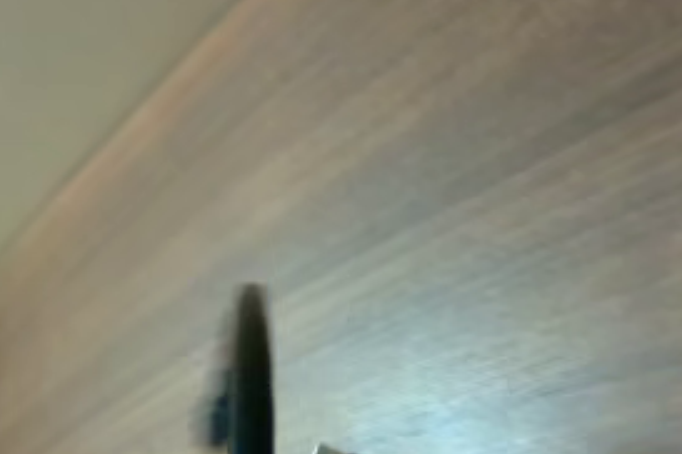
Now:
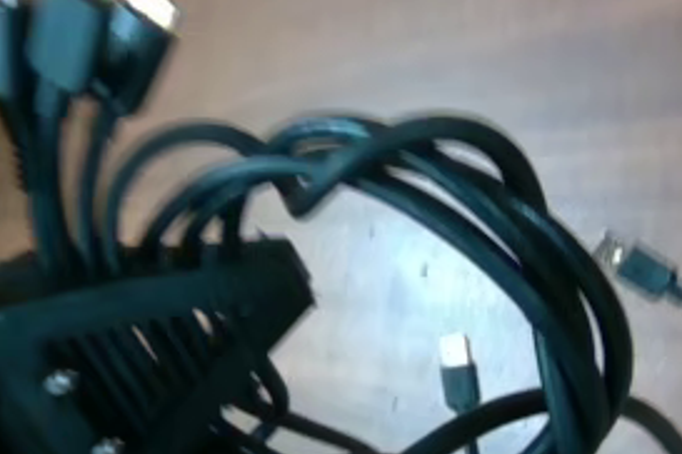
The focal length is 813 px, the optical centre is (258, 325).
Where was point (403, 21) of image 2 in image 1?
[140, 279]
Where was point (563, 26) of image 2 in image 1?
[221, 251]
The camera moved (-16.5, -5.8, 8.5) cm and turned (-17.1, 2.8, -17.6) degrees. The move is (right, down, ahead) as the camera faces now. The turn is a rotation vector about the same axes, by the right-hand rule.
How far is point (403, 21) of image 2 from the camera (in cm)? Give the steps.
Same point in image 1: (140, 279)
Lens distortion: small
Without the rotation = (140, 279) rotated by (17.1, -2.8, 17.6) degrees = (150, -18)
Parallax in x = 150 - 403 = -253 px
Pixels from centre = 150 - 258 = -108 px
Depth = (focal length * move right - pixels from centre * move ahead) / parallax = (813 * (-16.5) - (-108) * 8.5) / (-253) = (-13414.5 - (-918)) / (-253) = -12496.5 / (-253) = 49.4 cm
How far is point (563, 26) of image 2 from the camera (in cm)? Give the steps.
Same point in image 1: (221, 251)
Lens distortion: small
Without the rotation = (221, 251) rotated by (17.1, -2.8, 17.6) degrees = (242, -20)
Parallax in x = 242 - 563 = -321 px
Pixels from centre = 242 - 258 = -16 px
Depth = (focal length * move right - pixels from centre * move ahead) / parallax = (813 * (-16.5) - (-16) * 8.5) / (-321) = (-13414.5 - (-136)) / (-321) = -13278.5 / (-321) = 41.4 cm
